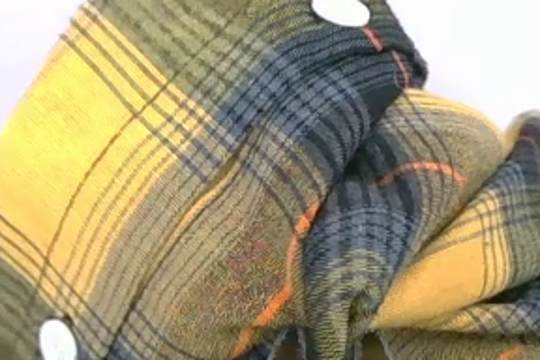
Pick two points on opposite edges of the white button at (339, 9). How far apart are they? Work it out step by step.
Physical size ≈ 1.1 cm
Endpoints: (312, 0), (369, 19)
Size in the image = sqrt((369 - 312)^2 + (19 - 0)^2) = 60 px
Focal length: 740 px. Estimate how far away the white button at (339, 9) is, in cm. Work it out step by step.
Distance = focal length * physical size / size in the image = 740 * 1.1 / 60 = 13.6 cm
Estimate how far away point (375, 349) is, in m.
0.12
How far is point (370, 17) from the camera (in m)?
0.14
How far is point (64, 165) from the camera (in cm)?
13.7
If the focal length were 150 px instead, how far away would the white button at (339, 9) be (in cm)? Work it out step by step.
Distance = focal length * physical size / size in the image = 150 * 1.1 / 60 = 2.8 cm
